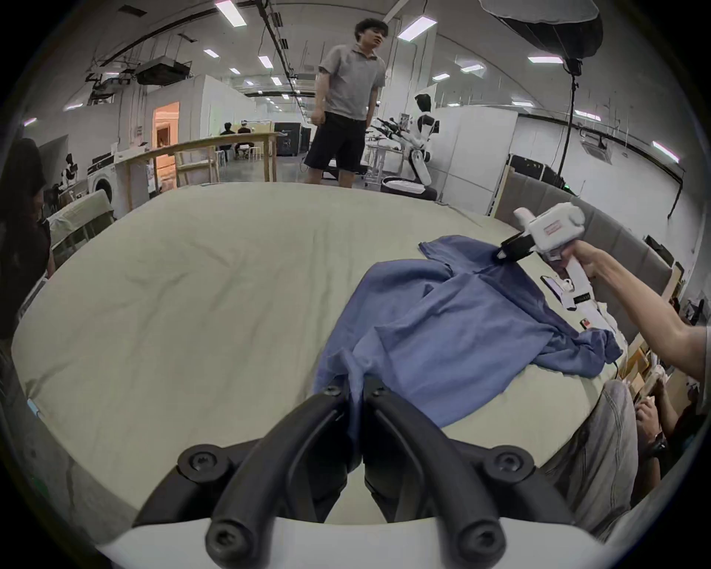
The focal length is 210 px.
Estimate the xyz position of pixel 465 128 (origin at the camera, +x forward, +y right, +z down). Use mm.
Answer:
(2318, 1656, -2364)

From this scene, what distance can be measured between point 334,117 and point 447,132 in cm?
257.2

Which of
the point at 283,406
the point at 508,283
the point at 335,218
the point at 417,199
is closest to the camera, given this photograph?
the point at 283,406

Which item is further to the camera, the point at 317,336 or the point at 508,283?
the point at 508,283

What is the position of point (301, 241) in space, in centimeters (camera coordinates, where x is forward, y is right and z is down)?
(42.6, -11.4, -9.1)

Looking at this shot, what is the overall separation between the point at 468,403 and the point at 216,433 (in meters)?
0.244

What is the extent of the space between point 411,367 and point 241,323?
202 mm

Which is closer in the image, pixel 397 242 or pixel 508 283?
pixel 508 283

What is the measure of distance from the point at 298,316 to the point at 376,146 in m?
4.008

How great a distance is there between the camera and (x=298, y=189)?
82.3 centimetres

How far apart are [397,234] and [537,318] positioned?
0.390 m

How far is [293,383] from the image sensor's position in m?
0.187

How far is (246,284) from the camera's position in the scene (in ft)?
0.958

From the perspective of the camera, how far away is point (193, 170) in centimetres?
194.9

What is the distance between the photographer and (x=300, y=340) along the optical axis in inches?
9.08

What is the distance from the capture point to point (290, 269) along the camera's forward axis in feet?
1.107

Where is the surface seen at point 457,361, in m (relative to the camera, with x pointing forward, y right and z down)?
(0.213, 0.116, 0.087)

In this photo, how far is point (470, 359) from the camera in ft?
0.726

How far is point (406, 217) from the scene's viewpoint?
691 mm

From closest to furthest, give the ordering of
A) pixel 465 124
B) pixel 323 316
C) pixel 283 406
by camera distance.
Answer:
pixel 283 406 < pixel 323 316 < pixel 465 124

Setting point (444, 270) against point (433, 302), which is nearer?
point (433, 302)

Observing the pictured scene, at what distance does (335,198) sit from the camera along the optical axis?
77.4cm

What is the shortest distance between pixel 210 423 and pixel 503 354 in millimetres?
349
